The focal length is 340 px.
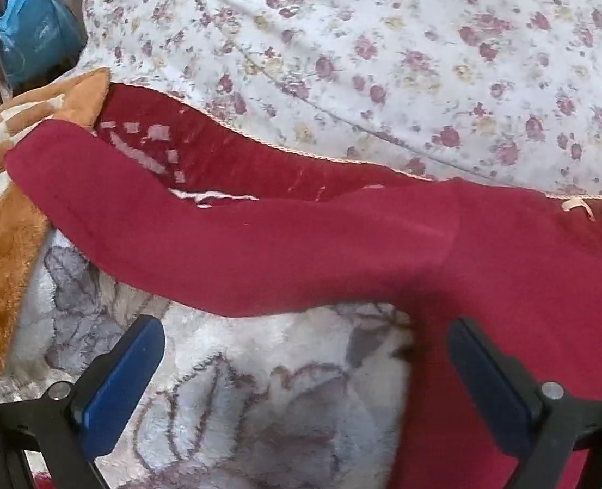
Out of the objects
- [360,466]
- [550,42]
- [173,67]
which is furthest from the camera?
[173,67]

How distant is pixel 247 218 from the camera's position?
0.926ft

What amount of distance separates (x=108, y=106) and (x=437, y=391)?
1.330 ft

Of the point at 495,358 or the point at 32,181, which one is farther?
the point at 32,181

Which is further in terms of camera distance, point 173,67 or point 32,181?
point 173,67

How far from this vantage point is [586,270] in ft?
0.68

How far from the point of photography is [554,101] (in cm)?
28.8

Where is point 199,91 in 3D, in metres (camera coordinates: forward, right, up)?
(0.399, -0.137, 0.203)

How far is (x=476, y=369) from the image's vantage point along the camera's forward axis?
0.09 metres

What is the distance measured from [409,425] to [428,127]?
0.31 m

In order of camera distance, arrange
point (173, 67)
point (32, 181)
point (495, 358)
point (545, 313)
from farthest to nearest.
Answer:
point (173, 67) > point (32, 181) > point (545, 313) > point (495, 358)

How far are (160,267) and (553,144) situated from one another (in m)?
0.43

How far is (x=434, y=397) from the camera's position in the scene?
154mm

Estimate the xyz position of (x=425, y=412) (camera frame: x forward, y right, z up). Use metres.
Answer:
(0.149, 0.064, -0.088)

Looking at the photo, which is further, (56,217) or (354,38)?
(354,38)

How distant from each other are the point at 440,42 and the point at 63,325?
18.48 inches

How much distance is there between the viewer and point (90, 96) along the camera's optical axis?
0.980ft

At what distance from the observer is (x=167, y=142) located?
0.33 meters

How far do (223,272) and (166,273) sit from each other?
0.146 ft

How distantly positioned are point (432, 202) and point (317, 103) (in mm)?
179

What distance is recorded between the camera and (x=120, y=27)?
0.42m

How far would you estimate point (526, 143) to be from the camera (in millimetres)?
314

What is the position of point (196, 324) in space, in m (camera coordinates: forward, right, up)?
(0.224, -0.073, -0.057)
